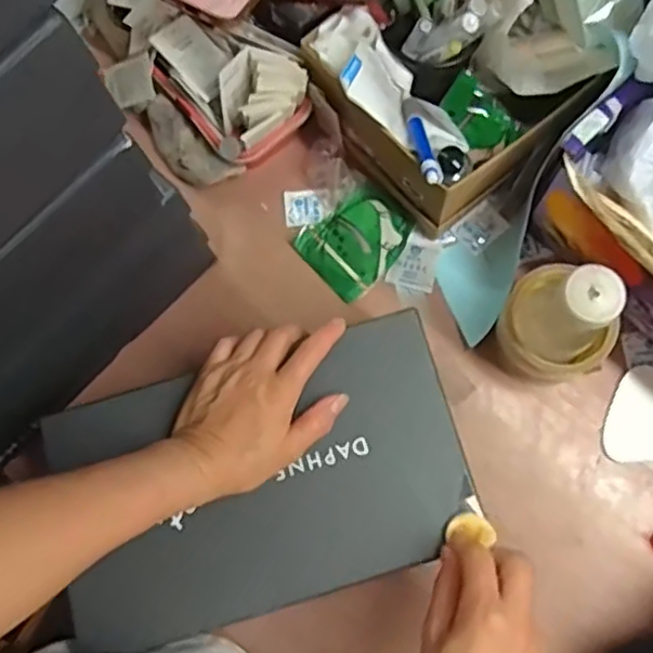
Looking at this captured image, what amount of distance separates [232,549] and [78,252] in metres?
0.235

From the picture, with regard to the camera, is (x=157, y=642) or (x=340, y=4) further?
(x=340, y=4)

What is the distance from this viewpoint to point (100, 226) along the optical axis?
42.1 cm

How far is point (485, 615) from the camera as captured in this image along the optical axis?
42.5cm

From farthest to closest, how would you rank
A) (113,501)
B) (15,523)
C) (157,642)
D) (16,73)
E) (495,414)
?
(495,414), (157,642), (113,501), (15,523), (16,73)

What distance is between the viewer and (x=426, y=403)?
0.523m

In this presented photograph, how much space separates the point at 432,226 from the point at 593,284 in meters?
0.201

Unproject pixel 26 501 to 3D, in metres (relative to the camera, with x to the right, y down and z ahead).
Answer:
(-0.159, 0.093, 0.383)

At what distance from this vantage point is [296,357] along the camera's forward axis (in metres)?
0.511

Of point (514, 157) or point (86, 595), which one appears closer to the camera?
point (86, 595)

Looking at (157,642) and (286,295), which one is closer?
(157,642)

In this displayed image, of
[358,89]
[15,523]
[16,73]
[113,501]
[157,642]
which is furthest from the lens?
[358,89]

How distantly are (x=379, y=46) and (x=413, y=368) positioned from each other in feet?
0.906

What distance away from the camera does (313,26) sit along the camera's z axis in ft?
1.883

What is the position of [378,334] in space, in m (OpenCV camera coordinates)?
(0.040, 0.005, 0.534)

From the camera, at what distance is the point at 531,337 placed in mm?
540

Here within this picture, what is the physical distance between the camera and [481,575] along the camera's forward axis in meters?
0.446

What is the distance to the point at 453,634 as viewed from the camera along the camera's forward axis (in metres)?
0.439

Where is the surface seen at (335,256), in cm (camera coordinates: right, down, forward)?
(0.8, -6.6, 64.1)

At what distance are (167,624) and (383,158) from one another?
40.3cm

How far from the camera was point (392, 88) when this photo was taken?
582mm

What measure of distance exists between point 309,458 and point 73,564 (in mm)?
177

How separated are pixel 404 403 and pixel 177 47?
14.72 inches
